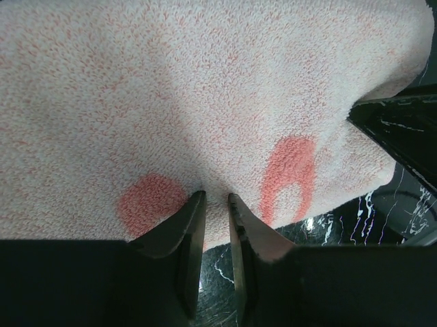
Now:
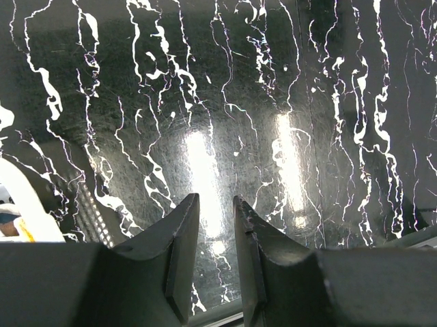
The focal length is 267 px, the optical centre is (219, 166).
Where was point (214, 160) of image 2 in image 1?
out of view
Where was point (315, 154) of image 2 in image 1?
hidden
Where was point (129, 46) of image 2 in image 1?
out of view
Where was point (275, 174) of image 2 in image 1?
hidden
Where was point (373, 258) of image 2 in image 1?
on the gripper
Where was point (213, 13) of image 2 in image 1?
out of view
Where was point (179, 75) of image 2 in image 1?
out of view
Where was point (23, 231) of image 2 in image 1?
out of view
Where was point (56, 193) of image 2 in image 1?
out of view
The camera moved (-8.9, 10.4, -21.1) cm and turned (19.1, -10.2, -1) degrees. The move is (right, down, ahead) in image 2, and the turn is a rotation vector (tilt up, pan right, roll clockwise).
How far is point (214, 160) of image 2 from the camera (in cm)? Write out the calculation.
Match in image 1: out of view, so can't triangulate
Estimated depth ≈ 32.8 cm
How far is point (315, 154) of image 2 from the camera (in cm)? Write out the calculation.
Match in image 1: hidden, so can't triangulate
Estimated depth ≈ 36.7 cm
